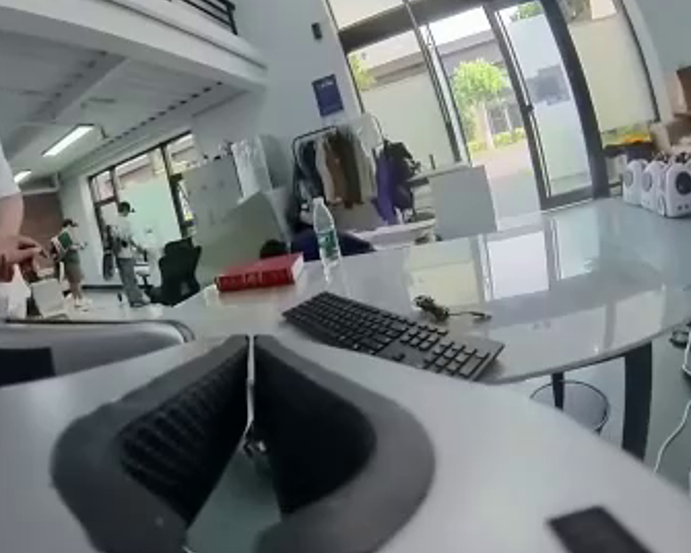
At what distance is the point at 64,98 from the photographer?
1859 millimetres

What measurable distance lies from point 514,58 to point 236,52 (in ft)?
10.081

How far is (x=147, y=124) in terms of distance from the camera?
355.9cm

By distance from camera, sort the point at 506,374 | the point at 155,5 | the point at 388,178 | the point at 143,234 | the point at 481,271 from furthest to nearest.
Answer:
the point at 143,234 → the point at 388,178 → the point at 155,5 → the point at 481,271 → the point at 506,374

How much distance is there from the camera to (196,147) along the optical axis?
363.6cm

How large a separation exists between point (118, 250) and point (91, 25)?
10.736 feet

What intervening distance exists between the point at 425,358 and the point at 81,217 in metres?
5.647

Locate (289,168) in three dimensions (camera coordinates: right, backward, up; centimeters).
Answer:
(-62.1, -347.4, 125.4)

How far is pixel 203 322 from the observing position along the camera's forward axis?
30.12 inches

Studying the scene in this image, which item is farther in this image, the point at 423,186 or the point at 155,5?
the point at 423,186

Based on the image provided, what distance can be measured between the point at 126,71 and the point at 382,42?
292.8 centimetres

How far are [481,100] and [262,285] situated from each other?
3.356 m

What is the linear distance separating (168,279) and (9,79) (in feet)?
8.157

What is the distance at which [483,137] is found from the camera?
10.606 feet

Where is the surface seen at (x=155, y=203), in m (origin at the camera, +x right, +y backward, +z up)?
(-2.919, -4.153, 1.023)

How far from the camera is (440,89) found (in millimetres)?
3114

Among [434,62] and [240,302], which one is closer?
[240,302]

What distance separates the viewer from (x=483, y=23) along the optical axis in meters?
2.737

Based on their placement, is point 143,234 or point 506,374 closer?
point 506,374

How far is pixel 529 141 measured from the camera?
3.108 m

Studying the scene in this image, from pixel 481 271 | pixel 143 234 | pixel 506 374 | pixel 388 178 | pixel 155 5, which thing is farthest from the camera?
pixel 143 234

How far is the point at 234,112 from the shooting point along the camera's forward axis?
11.064ft

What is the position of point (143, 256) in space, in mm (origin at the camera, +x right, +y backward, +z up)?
(-2863, -3914, 140)
